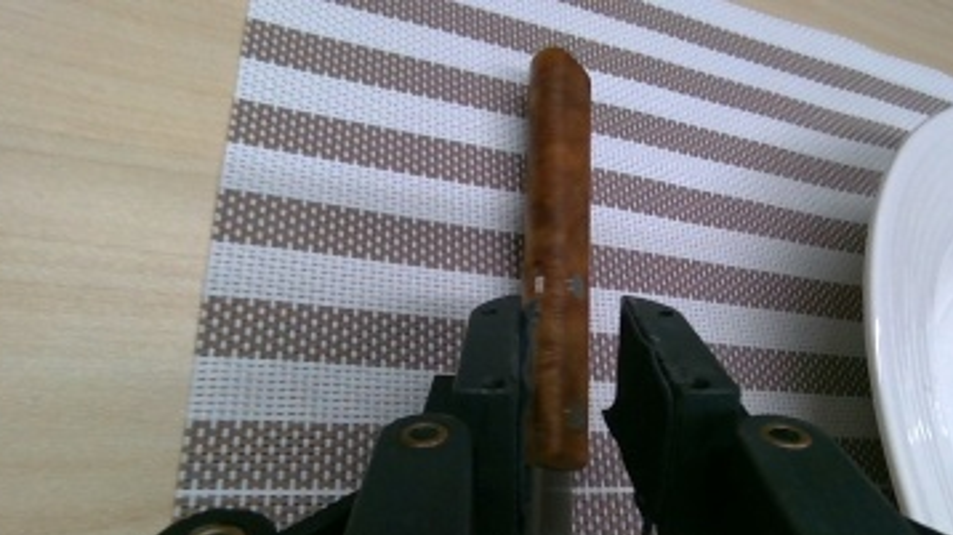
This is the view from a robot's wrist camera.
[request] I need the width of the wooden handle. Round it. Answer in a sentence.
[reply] A grasp on the wooden handle requires a jaw opening of about 1 cm.
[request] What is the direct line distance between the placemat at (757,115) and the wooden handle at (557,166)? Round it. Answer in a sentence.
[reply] The direct distance between the placemat at (757,115) and the wooden handle at (557,166) works out to 10 cm.
